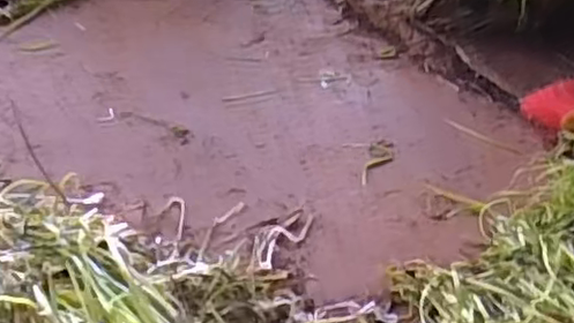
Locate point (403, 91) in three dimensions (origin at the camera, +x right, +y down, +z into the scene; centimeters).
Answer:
(25.1, -15.0, 155.9)

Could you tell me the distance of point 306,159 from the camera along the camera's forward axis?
4.480 ft

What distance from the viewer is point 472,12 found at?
1637 millimetres

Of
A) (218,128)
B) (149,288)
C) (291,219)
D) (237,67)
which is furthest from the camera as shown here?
(237,67)

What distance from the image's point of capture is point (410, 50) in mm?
1692

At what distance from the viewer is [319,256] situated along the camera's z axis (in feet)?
3.722

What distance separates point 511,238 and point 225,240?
449 millimetres

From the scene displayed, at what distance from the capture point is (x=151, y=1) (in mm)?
2000

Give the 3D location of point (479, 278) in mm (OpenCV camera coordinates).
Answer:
(281, 171, 1047)

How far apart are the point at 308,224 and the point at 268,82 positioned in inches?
19.61

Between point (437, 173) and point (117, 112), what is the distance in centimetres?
65.5

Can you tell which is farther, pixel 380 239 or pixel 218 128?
pixel 218 128

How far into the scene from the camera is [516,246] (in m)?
1.099

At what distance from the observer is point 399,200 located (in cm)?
125.0

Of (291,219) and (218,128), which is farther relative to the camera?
(218,128)

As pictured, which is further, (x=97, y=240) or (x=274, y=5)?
(x=274, y=5)

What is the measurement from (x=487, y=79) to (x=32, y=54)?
1.039m

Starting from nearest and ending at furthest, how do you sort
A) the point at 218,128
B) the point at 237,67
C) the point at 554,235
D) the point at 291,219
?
the point at 554,235, the point at 291,219, the point at 218,128, the point at 237,67

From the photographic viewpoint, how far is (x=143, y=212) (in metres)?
1.229

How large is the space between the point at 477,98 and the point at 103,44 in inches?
34.95

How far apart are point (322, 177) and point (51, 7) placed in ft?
3.298

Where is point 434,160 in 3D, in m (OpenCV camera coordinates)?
(0.276, -0.001, 1.349)

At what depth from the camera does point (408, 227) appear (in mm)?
1186
